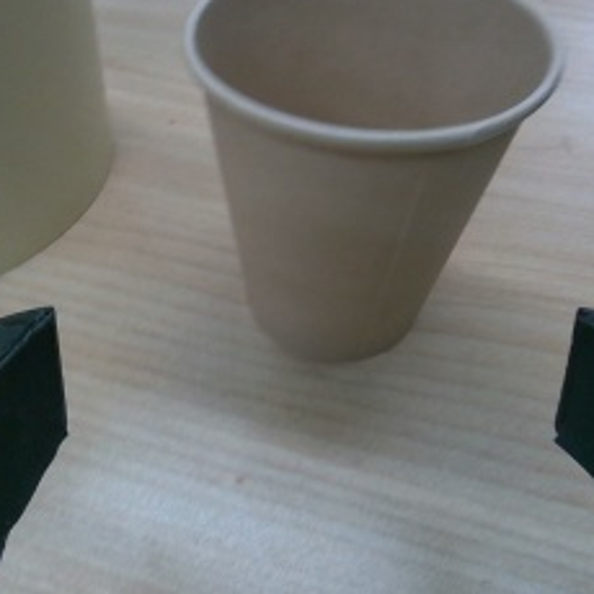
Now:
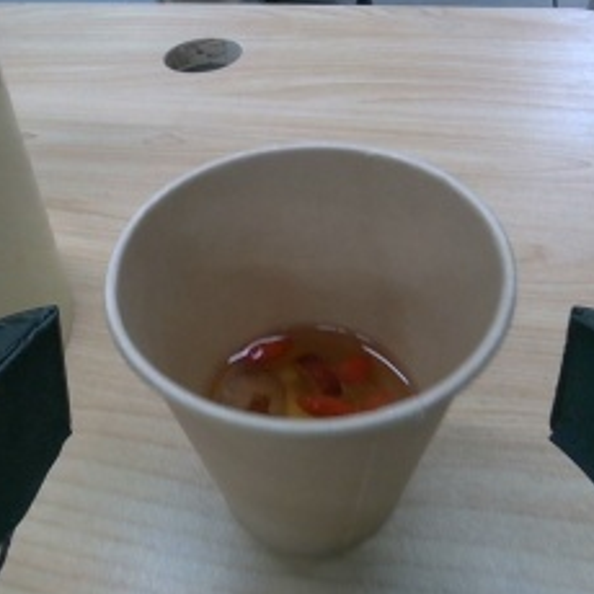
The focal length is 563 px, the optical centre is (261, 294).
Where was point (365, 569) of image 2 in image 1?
[376, 376]
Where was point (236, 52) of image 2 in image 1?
out of view
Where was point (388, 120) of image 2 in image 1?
hidden
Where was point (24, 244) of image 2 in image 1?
[80, 59]
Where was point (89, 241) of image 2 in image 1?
[131, 95]
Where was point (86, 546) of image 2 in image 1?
[120, 337]
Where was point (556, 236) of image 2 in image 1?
[584, 130]
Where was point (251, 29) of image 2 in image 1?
out of view
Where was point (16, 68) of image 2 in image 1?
out of view
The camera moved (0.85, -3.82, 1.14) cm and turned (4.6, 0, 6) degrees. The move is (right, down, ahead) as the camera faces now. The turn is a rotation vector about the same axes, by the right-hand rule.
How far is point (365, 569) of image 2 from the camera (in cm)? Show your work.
In image 1: (376, 376)
Lens distortion: small
Without the rotation = (376, 376) rotated by (-4.6, 0, -6) degrees = (388, 410)
Parallax in y = 410 − 569 = -159 px
Pixels from centre = 410 − 294 = 116 px
Depth = (focal length × move down − pixels from centre × move ahead) / parallax = (563 × (-3.82) − 116 × 1.14) / (-159) = (-2150.66 − 132.24) / (-159) = -2282.9 / (-159) = 14.4 cm
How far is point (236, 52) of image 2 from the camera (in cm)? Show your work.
In image 1: out of view, so can't triangulate
Depth by eye ≈ 35.4 cm
